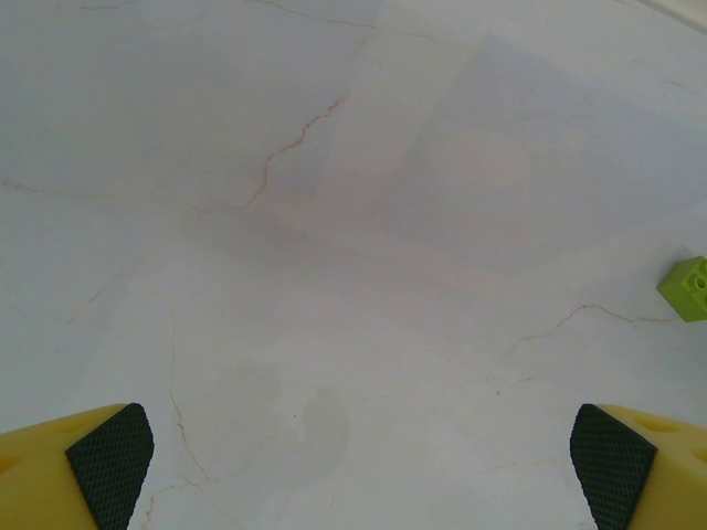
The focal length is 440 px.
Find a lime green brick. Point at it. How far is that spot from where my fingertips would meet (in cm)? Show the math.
Where the fingertips would meet: pixel (361, 425), depth ≈ 9.4 cm
Lime green brick: pixel (683, 287), depth ≈ 28.5 cm
Ahead = object depth - fingertip depth = 28.5 - 9.4 = 19.1 cm
Right of the fingertips ≈ 21.7 cm
Down from the fingertips ≈ -1.9 cm
Total distance = sqrt(ahead^2 + right^2 + down^2) = sqrt(19.1^2 + 21.7^2 + (-1.9)^2) = 29.0 cm
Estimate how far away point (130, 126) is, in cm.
24.4
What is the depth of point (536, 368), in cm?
26.2
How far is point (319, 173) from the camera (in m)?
0.263
